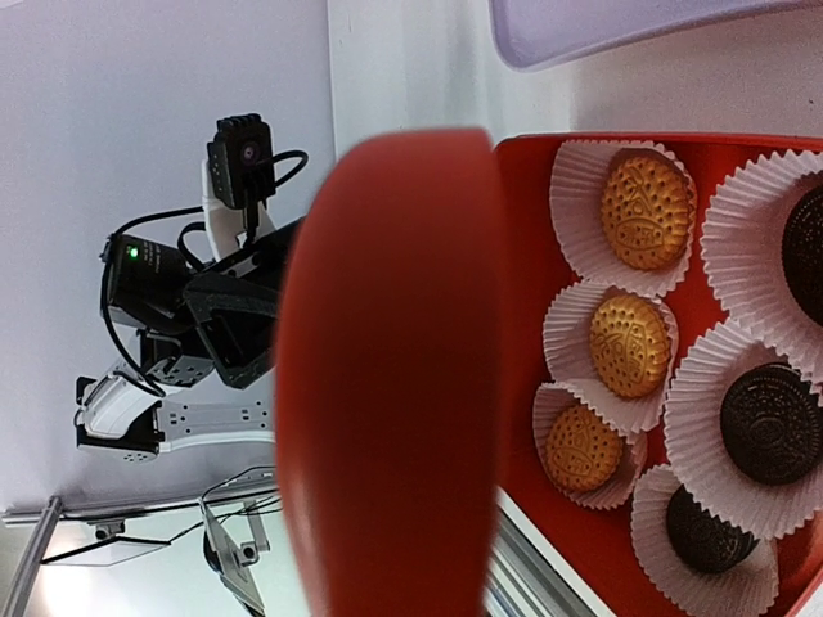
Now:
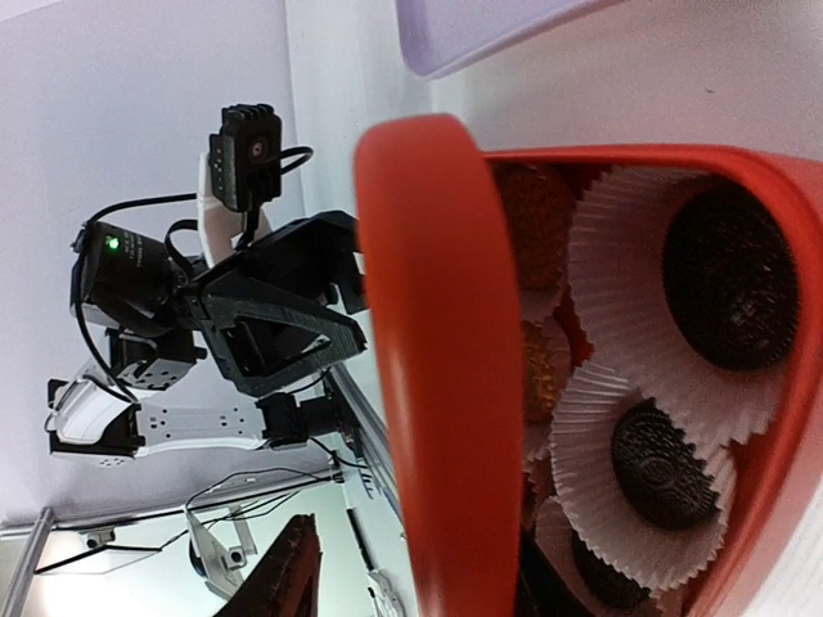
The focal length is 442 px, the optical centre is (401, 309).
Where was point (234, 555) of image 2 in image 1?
[247, 551]
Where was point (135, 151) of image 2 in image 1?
[168, 134]
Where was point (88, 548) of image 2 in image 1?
[96, 539]
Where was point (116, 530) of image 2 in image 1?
[126, 521]
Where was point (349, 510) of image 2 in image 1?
hidden
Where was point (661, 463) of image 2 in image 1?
[772, 422]
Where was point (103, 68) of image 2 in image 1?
[138, 50]
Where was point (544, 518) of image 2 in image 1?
[641, 491]
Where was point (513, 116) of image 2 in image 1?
[622, 111]
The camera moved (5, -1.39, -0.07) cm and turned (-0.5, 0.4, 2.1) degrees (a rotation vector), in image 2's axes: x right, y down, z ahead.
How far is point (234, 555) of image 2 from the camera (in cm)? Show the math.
Same point in image 1: (247, 551)
Lens distortion: too large to triangulate
Depth by eye ~ 88.2 cm
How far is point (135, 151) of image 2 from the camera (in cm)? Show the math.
Same point in image 1: (168, 134)
Lens distortion: too large to triangulate
Depth by eye ~ 65.3 cm
